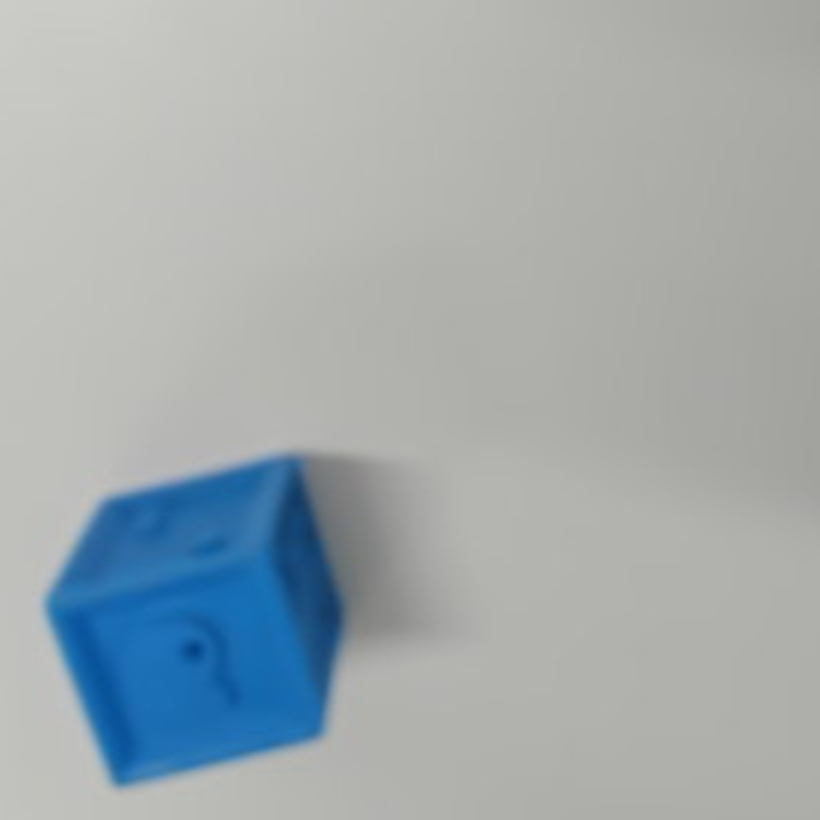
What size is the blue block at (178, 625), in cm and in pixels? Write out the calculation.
Real size ≈ 7.0 cm
Edges: (65, 654), (334, 587)
Size in pixels = √((334 − 65)² + (654 − 587)²) = 277 px
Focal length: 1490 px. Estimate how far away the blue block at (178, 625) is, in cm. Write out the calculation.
Distance from the camera = focal length × real size / size in pixels = 1490 × 7.0 / 277 = 37.7 cm
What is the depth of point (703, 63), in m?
0.374
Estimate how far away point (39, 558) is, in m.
0.407
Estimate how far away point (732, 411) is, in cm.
39.9
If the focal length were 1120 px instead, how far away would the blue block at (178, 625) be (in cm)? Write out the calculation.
Distance from the camera = focal length × real size / size in pixels = 1120 × 7.0 / 277 = 28.3 cm
